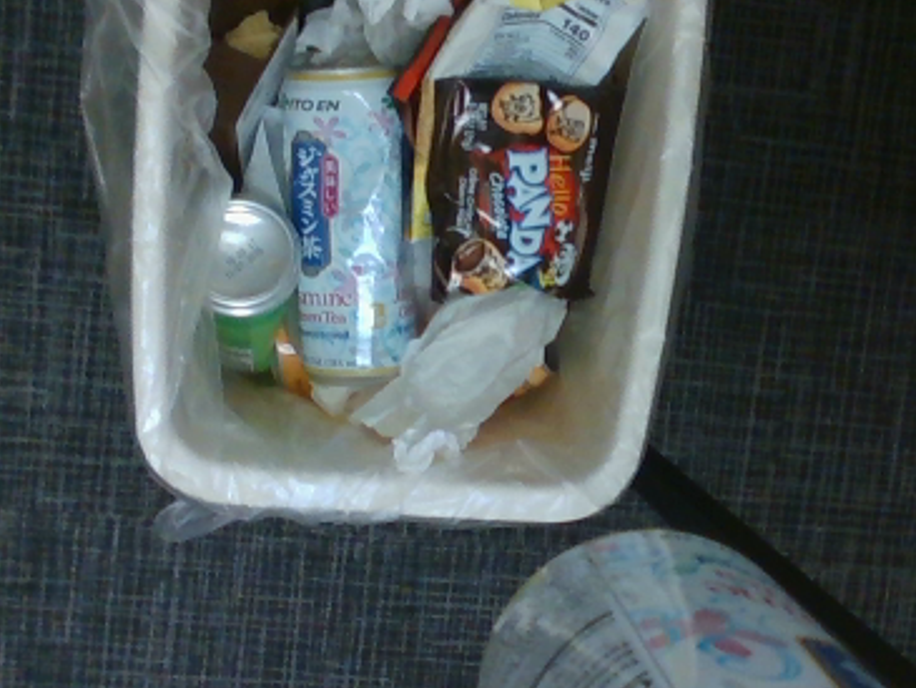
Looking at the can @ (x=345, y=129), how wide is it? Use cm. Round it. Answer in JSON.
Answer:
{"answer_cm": 5}
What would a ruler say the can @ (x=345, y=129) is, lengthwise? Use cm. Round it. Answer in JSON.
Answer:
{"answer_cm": 14}
